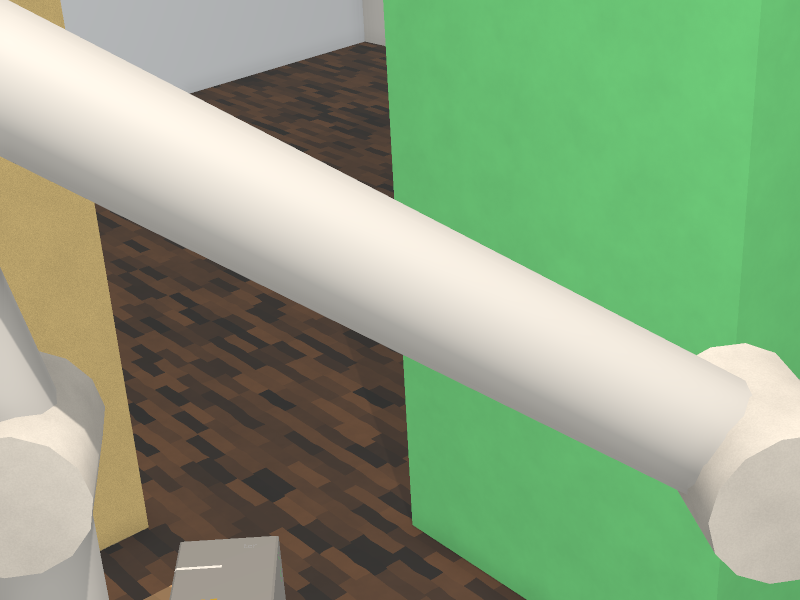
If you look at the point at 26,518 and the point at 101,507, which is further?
the point at 101,507

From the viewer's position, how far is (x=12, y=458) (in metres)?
0.533

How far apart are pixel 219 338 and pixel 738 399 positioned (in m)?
2.175

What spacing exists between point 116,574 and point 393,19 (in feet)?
3.085

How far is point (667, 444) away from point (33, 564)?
277 mm

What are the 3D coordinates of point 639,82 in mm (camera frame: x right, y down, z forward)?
(257, -233, 1369)

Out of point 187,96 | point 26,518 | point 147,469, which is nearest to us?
point 187,96

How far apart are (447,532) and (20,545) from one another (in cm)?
143.9

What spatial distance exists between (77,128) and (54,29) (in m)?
0.042

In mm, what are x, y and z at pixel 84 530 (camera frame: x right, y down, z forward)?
(-137, 100, 553)

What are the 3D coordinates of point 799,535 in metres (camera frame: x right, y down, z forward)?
(0.163, 0.096, 0.520)

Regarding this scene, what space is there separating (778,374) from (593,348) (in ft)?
0.312

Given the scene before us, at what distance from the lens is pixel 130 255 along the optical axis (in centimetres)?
304.7

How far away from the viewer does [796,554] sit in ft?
1.721

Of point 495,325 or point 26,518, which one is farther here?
point 26,518

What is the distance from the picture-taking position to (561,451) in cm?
167.4

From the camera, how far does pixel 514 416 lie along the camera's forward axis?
1.727m

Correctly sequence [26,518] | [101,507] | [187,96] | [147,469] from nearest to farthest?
[187,96], [26,518], [101,507], [147,469]

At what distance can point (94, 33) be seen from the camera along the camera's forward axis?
154.21 inches

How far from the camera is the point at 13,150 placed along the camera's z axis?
477 millimetres

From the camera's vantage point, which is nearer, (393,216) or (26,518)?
(393,216)

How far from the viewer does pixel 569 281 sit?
1556 millimetres

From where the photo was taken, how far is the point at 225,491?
213.7cm
